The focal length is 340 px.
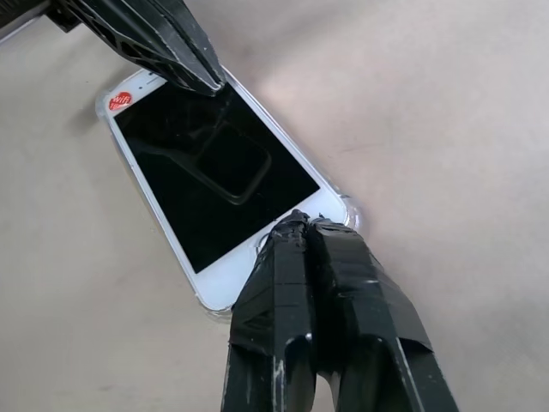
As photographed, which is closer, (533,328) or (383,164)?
(533,328)

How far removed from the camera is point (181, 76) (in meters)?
0.135

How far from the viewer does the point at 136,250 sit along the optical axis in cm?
13.3

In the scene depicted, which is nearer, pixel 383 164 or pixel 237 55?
pixel 383 164

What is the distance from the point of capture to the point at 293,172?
0.121 metres

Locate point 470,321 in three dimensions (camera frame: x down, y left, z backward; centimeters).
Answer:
(3.2, -5.5, -9.2)

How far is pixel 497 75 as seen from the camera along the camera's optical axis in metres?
0.119

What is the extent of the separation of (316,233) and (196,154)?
73 millimetres

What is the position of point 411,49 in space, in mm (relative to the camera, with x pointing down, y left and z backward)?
(-61, -56, -132)

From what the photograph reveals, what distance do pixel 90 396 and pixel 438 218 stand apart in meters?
0.130

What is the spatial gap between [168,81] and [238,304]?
0.120 metres

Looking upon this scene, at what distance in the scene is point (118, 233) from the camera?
0.139 meters

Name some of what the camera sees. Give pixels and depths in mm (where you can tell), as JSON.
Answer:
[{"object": "small red sticker", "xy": [122, 100], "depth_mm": 157}, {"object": "clear plastic phone case", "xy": [355, 218]}]

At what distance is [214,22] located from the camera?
161 millimetres

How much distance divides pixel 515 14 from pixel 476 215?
84 millimetres

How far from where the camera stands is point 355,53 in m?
0.138

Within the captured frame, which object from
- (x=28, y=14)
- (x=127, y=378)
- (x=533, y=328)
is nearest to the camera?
(x=533, y=328)

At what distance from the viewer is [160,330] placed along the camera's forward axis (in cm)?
11.7
